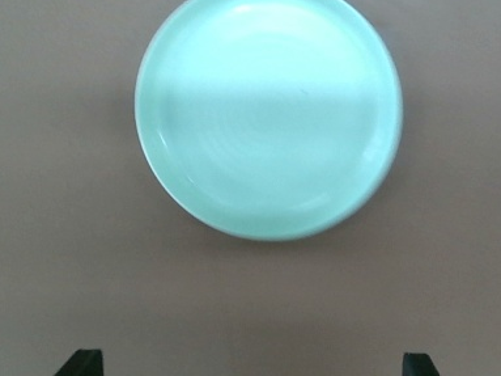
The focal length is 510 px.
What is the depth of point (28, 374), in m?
0.43
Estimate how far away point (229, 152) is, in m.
0.38
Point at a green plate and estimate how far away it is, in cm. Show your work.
Position in the image: (268, 106)
Edges: (135, 108), (402, 108)
Size in pixels = 402 - 135 = 267 px
Real size ~ 18.8 cm
Distance = focal length * real size / size in pixels = 510 * 18.8 / 267 = 35.9 cm
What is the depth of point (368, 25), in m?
0.34
